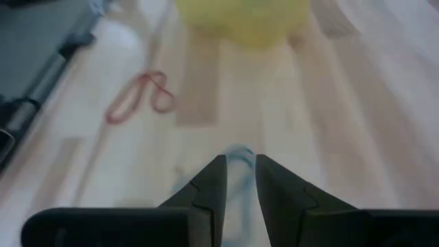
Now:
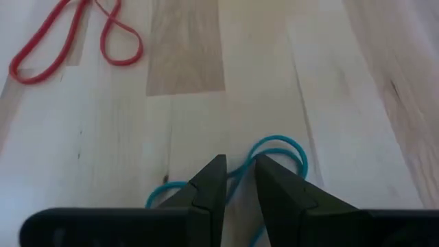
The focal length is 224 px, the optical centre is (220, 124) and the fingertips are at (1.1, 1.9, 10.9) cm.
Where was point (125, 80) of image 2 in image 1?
[164, 120]
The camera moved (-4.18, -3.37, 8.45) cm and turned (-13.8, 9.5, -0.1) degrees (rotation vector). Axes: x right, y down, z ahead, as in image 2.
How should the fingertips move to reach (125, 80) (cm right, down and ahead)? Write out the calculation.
Same point in image 1: (164, 120)
Lens distortion: small
Corrected for the turn = (164, 120) rotated by (13.8, -9.5, 0.1) degrees = (119, 63)
Parallax in y = 63 - 80 = -17 px
Pixels from centre = 63 - 124 = -61 px
Depth = (focal length × move down - pixels from centre × move ahead) / parallax = (224 × (-3.37) - (-61) × 8.45) / (-17) = (-754.88 - (-515.45)) / (-17) = -239.43 / (-17) = 14.1 cm
Right of the camera = (x - centre x) × depth / focal length = (125 - 220) × 14.1 / 224 = -6.0 cm
Down from the camera = (y - centre y) × depth / focal length = (80 - 124) × 14.1 / 224 = -2.8 cm
From the fingertips = (right, down, depth) - fingertips = (-6.0, -2.8, 14.1) - (1.1, 1.9, 10.9) = (-7.1, -4.7, 3.2) cm
If I closed now, would that point be between the fingertips? no
